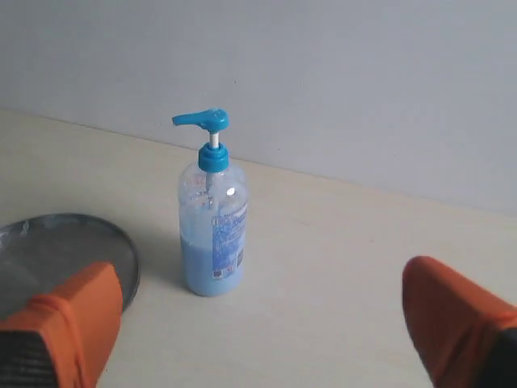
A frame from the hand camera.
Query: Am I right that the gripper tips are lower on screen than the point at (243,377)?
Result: No
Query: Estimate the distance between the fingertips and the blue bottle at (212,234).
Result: Approximately 363 millimeters
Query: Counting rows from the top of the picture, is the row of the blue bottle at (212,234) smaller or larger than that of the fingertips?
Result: Smaller
